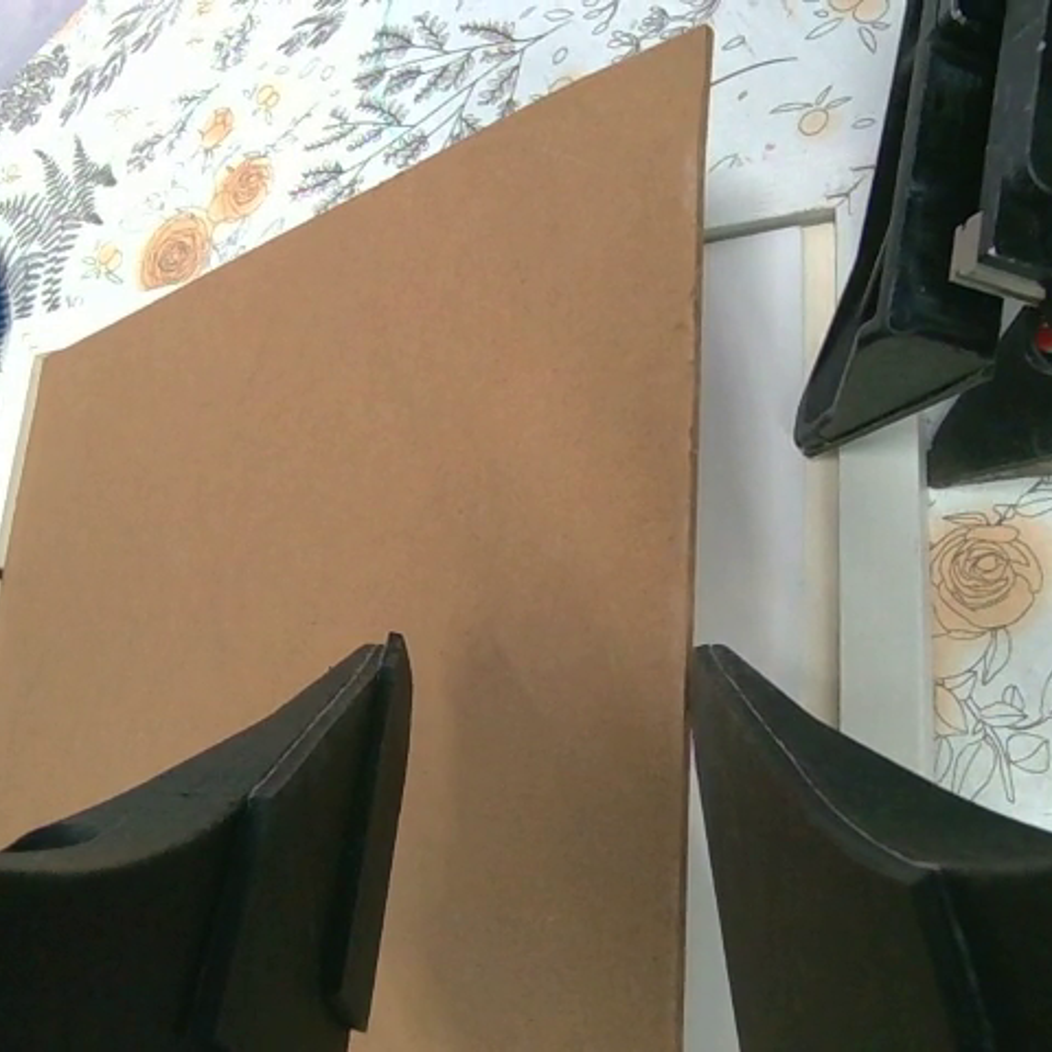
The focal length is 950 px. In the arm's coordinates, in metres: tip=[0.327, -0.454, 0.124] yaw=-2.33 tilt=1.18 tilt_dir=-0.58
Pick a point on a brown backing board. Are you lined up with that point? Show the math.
Brown backing board: pixel (360, 448)
Where the gripper would land if it went straight down: (642, 685)
Error right in the picture ≈ -0.082 m
Error up in the picture ≈ 0.067 m
Picture right, in the arm's axes = (cos(yaw), sin(yaw)) = (cos(-2.33), sin(-2.33)) = (-0.688, -0.725)
Picture up, in the arm's axes = (-sin(yaw), cos(yaw)) = (0.725, -0.688)
Move = error right × picture right + error up × picture up = -0.082 × (-0.688, -0.725) + 0.067 × (0.725, -0.688) = (0.105, 0.013) m
Goal = tip + move = (0.327, -0.454) + (0.105, 0.013) = (0.432, -0.441) m
Length of the move = √(0.105² + 0.013²) = 0.106 m
Lined up (within 0.02 m)? 0.106 ≥ 0.02, so no
